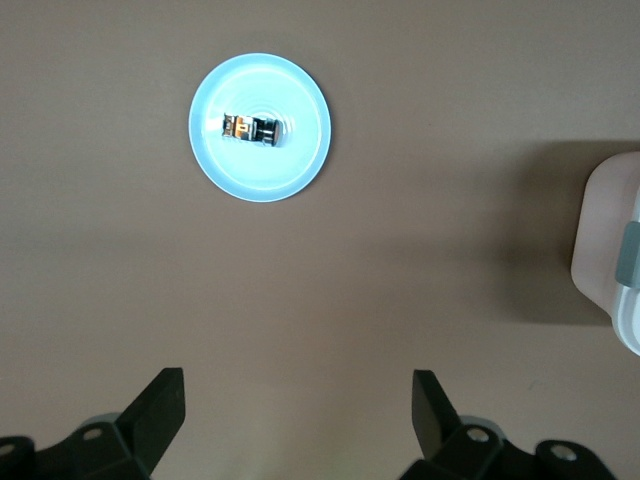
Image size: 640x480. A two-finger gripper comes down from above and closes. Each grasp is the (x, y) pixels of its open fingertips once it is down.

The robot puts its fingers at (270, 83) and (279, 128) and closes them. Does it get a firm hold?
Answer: No

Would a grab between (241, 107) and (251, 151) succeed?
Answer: Yes

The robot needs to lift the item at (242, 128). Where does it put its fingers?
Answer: [[253, 109], [253, 149]]

